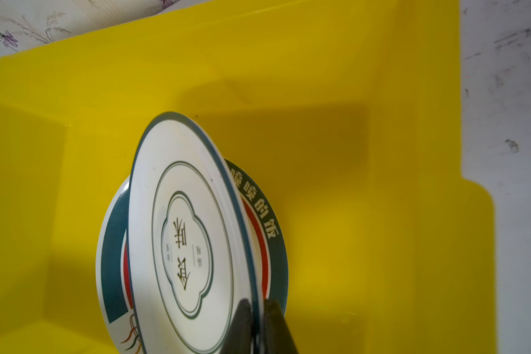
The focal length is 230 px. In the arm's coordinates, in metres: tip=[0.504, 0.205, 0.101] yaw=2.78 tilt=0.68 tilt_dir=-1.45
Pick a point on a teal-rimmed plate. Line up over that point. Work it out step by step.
Teal-rimmed plate: pixel (272, 232)
Going straight down, the gripper lands at: (282, 275)
Gap right in the picture: about -0.005 m
Gap up in the picture: about 0.026 m
Picture right, in the arm's axes = (cos(yaw), sin(yaw)) = (cos(2.78), sin(2.78)) = (-0.935, 0.354)
Picture up, in the arm's axes = (-sin(yaw), cos(yaw)) = (-0.354, -0.935)
Move = gap right * picture right + gap up * picture up = -0.005 * (-0.935, 0.354) + 0.026 * (-0.354, -0.935) = (-0.005, -0.026) m
New position = tip + move = (0.504, 0.205) + (-0.005, -0.026) = (0.499, 0.179) m
Length of the move = sqrt((-0.005)^2 + (-0.026)^2) = 0.026 m
Lined up already (within 0.02 m)? 0.026 >= 0.02, so no
